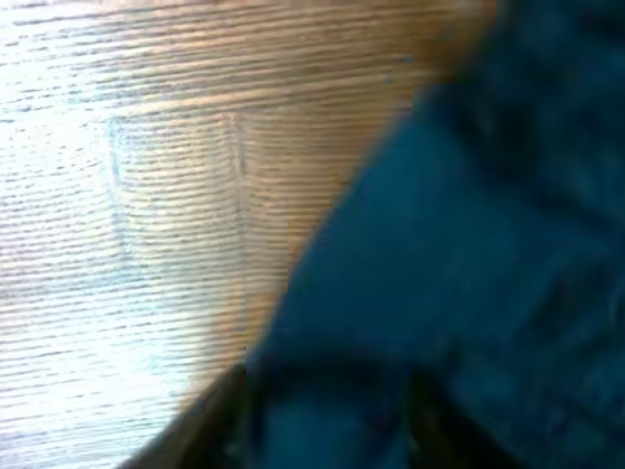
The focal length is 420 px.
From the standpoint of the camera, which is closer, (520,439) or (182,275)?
(182,275)

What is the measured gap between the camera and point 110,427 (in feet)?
0.493

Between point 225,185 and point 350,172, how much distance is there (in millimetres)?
37

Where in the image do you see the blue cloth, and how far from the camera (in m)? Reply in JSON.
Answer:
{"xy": [538, 196], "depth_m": 0.127}

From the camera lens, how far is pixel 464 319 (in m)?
0.138

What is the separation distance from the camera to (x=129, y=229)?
0.418 ft

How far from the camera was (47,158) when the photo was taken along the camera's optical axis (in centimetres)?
11.9

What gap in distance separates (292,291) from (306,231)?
20 millimetres

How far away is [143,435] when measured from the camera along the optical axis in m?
0.152

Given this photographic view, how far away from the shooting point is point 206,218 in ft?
0.419

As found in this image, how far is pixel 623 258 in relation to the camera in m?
0.136

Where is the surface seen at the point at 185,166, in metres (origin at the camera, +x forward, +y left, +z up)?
(0.122, 0.036, 0.020)

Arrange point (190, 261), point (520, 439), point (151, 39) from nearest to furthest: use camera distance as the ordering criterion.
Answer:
point (151, 39)
point (190, 261)
point (520, 439)

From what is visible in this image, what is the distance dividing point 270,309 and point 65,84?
0.282 ft

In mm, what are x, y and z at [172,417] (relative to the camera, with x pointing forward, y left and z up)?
(150, 49, -65)

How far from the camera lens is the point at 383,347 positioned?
5.48 inches

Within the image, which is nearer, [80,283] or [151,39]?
[151,39]

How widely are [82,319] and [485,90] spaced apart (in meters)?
0.140
